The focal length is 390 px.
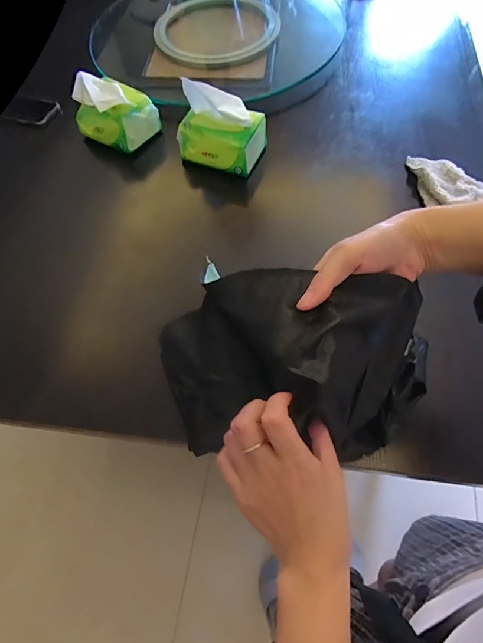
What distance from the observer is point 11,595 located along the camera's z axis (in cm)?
120.3

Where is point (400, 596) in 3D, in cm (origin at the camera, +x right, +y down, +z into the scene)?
(14.9, 25.9, 36.3)

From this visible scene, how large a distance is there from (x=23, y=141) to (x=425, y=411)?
939 mm

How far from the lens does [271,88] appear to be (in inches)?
32.59

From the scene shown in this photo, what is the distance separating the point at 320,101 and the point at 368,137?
0.141m

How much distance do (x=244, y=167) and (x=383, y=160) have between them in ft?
0.940

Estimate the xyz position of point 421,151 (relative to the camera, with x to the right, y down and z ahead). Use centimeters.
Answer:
(33.8, -32.0, 72.7)

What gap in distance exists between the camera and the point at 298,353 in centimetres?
28.5

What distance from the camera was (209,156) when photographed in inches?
26.82

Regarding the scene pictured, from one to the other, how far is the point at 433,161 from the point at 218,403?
1.946 ft

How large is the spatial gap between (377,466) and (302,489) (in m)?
0.234

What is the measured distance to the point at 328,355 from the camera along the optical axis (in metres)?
0.282

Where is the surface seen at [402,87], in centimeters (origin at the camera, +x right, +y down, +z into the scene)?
(34.7, -50.5, 83.4)

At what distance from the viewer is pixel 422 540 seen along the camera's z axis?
58.9 cm

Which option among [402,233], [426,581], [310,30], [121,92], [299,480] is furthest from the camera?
[310,30]

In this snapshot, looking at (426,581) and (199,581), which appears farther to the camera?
(199,581)

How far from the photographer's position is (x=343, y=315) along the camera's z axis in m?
0.297

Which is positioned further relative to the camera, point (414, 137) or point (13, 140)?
point (13, 140)

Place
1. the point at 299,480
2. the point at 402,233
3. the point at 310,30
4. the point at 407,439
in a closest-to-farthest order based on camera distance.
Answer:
the point at 299,480 → the point at 402,233 → the point at 407,439 → the point at 310,30

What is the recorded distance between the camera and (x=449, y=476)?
462mm

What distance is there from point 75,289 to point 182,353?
0.292 metres

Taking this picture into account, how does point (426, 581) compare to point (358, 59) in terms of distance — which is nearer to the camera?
point (426, 581)

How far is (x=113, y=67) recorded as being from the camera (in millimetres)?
1528
